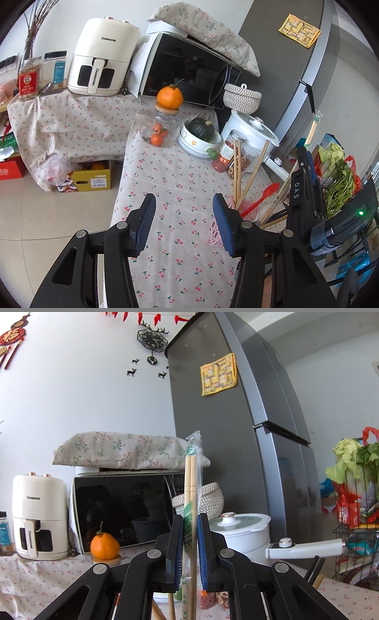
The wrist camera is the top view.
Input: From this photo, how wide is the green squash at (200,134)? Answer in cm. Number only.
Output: 9.8
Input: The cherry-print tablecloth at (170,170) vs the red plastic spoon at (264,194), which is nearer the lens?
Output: red plastic spoon
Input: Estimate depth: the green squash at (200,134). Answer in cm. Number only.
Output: 49.3
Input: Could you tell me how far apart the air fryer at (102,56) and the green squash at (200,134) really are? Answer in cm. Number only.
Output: 44.3
